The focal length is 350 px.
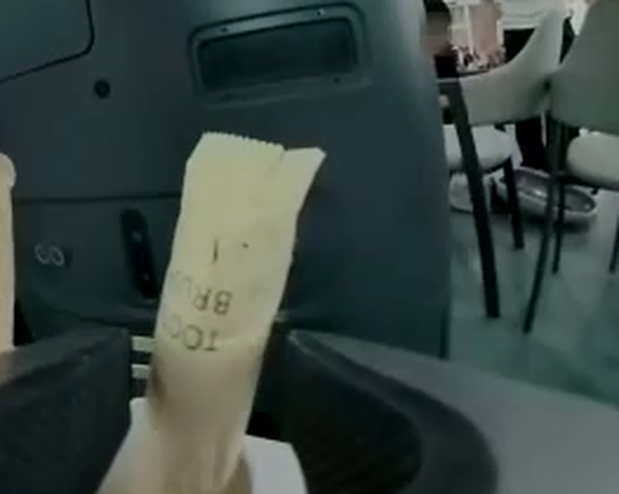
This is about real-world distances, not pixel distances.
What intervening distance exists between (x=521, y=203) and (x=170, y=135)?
5.215 feet

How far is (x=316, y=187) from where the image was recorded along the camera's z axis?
0.904ft

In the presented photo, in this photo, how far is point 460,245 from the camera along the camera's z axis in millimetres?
1406

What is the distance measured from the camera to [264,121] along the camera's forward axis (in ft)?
0.820

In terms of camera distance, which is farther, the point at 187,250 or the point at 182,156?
the point at 182,156

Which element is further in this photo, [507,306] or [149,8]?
[507,306]

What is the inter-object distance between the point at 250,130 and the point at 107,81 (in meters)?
0.127

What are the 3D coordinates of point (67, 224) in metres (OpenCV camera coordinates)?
(-0.233, -0.012, 0.296)

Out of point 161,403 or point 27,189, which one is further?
point 27,189

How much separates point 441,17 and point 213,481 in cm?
194.0

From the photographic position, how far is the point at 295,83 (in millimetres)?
241

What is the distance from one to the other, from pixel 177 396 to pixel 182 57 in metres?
0.228

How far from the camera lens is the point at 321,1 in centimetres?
21.8

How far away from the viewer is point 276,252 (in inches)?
4.00

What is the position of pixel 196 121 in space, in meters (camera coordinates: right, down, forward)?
(-0.083, -0.094, 0.247)

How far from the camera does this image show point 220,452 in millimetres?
110

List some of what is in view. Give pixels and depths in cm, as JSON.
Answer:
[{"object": "wrapped toothbrush", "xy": [217, 302], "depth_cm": 9.9}]

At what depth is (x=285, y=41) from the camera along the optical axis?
0.227m
